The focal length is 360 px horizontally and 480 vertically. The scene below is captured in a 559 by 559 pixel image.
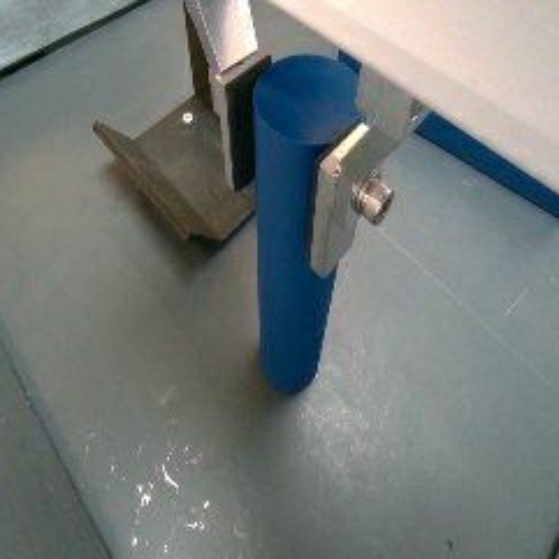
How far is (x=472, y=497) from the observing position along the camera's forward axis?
217 millimetres

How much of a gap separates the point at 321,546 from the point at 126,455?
0.121 metres

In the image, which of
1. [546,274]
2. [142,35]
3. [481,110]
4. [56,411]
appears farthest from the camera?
[142,35]

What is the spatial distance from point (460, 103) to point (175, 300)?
225 millimetres

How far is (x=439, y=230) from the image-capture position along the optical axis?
0.300 metres

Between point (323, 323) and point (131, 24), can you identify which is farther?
point (131, 24)

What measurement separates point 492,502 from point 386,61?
0.725ft

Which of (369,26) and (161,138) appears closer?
(369,26)

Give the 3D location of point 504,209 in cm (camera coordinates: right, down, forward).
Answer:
(19.3, -4.5, 31.4)

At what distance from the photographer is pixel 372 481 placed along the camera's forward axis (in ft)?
0.715

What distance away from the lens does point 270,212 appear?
0.468ft

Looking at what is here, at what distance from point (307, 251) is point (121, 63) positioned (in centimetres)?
32.7

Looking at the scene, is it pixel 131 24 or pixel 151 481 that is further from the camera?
pixel 131 24

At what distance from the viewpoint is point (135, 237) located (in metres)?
0.282

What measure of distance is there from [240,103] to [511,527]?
9.04 inches

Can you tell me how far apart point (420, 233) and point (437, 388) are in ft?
0.329

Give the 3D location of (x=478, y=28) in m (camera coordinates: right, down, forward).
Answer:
(0.034, -0.032, 0.062)

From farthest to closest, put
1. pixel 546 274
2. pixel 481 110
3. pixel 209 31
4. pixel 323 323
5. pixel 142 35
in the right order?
pixel 142 35 → pixel 546 274 → pixel 323 323 → pixel 209 31 → pixel 481 110

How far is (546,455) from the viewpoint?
22.9cm

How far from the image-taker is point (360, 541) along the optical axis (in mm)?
204

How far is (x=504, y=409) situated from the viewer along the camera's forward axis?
0.240m

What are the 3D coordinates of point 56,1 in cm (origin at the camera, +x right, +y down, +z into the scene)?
(-23.6, -22.2, 37.3)

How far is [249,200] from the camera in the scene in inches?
11.63
